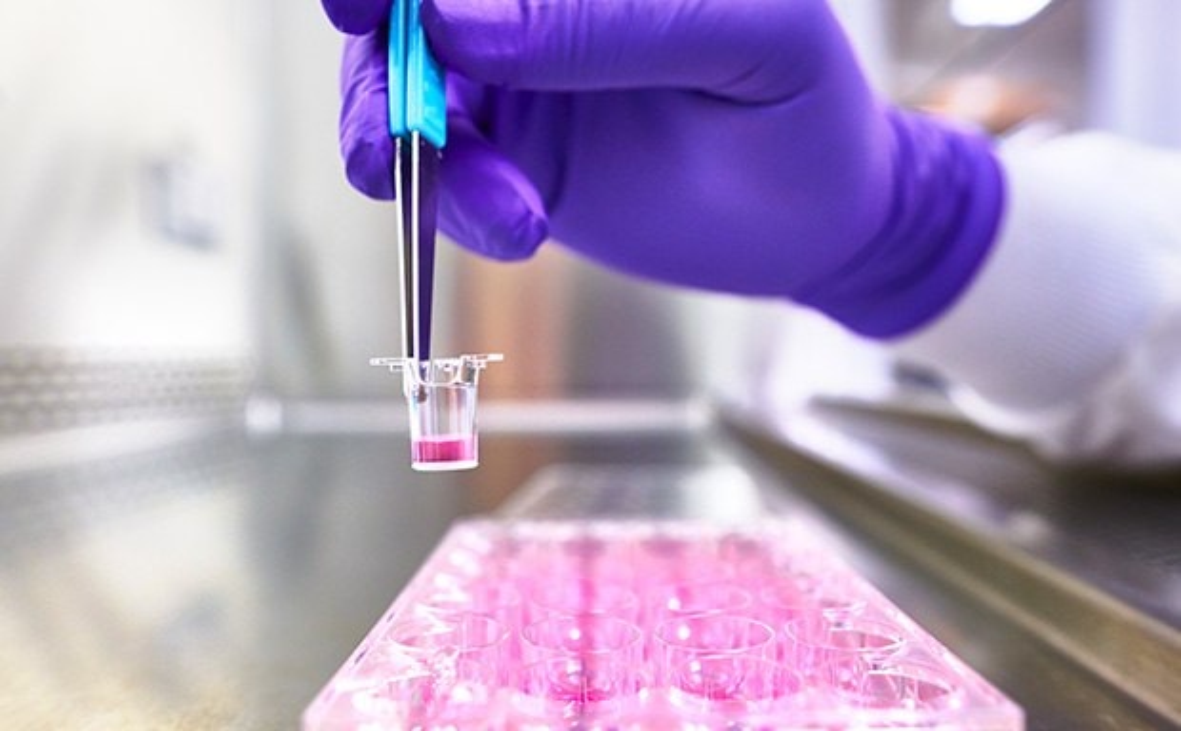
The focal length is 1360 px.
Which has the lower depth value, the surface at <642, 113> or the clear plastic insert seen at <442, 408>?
the clear plastic insert seen at <442, 408>
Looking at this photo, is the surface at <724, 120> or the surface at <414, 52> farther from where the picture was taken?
the surface at <724, 120>
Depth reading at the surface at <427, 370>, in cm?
20.7 centimeters
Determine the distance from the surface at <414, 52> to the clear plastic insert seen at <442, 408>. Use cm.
5.4 centimeters
